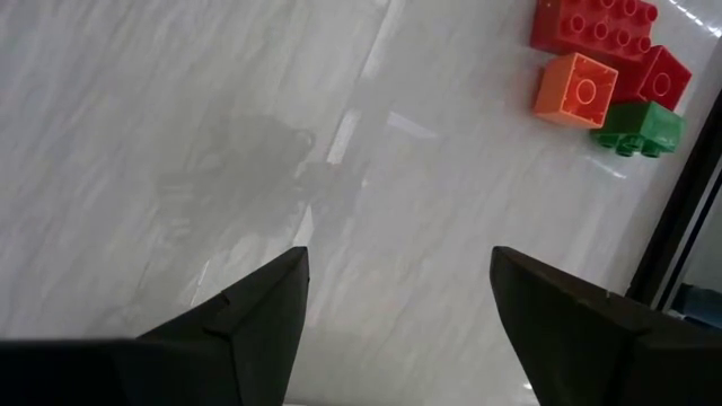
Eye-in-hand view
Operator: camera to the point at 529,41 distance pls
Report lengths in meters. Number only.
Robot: 0.212
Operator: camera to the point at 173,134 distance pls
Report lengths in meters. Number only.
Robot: 0.165
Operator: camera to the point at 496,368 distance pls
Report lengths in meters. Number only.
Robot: 0.243
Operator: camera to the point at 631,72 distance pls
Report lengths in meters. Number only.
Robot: 0.214
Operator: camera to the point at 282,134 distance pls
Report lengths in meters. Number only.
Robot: 0.180
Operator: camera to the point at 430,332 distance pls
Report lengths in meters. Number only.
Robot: 0.223
